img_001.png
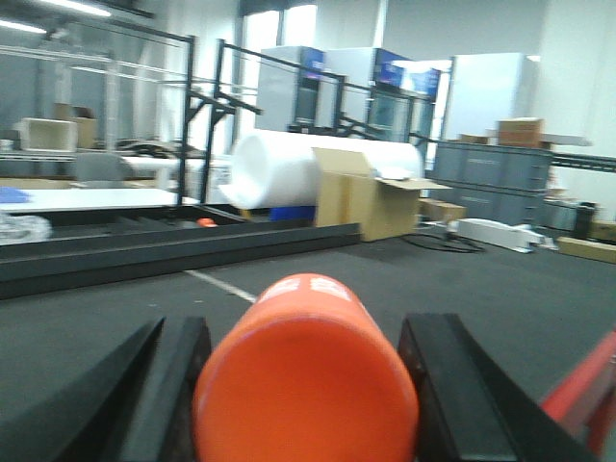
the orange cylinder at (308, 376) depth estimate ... 9.7 cm.
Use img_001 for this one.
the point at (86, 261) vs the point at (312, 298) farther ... The point at (86, 261).
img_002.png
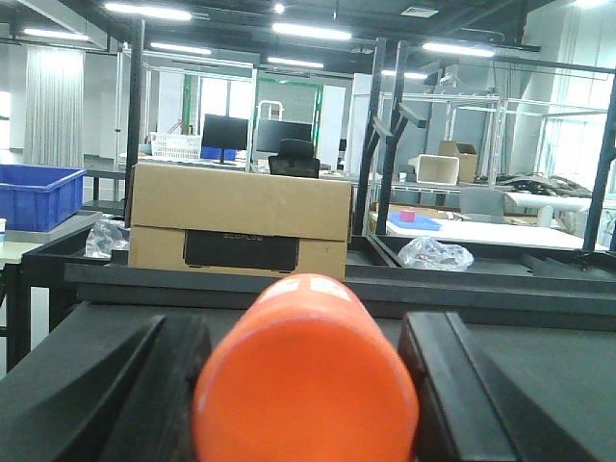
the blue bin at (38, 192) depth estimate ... 139.6 cm.
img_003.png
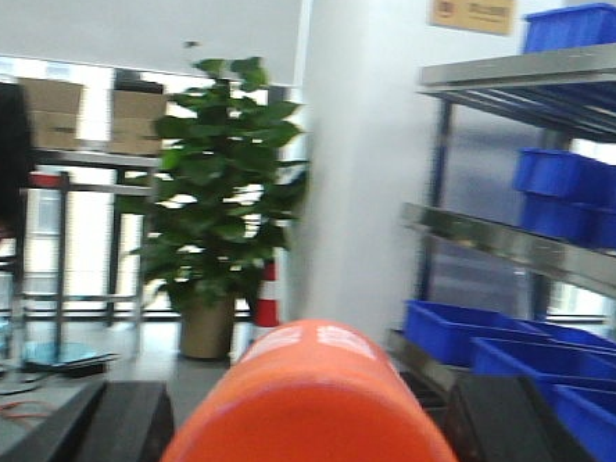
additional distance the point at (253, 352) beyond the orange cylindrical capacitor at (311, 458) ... 2.0 cm.
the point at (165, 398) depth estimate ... 10.2 cm.
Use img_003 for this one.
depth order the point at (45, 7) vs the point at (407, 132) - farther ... The point at (45, 7).
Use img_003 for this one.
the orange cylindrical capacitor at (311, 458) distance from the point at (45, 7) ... 358.4 cm.
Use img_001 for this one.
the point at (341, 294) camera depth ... 11.3 cm.
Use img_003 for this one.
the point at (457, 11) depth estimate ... 266.4 cm.
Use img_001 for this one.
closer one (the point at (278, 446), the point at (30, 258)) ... The point at (278, 446).
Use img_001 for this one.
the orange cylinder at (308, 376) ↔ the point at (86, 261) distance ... 109.3 cm.
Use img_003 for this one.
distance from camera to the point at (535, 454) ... 8.8 cm.
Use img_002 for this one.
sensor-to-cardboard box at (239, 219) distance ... 97.7 cm.
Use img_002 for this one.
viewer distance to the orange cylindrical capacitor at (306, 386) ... 8.6 cm.
